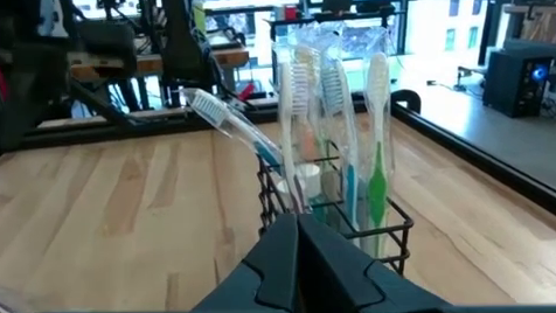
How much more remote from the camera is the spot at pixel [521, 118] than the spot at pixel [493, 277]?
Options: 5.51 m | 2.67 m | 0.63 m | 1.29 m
2.67 m
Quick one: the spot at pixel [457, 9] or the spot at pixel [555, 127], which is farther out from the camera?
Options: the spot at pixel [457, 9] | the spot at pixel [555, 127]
the spot at pixel [457, 9]
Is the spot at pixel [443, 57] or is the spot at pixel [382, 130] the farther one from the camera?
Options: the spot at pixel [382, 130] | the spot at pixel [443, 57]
the spot at pixel [443, 57]
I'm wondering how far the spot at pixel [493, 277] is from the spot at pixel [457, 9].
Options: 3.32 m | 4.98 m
4.98 m
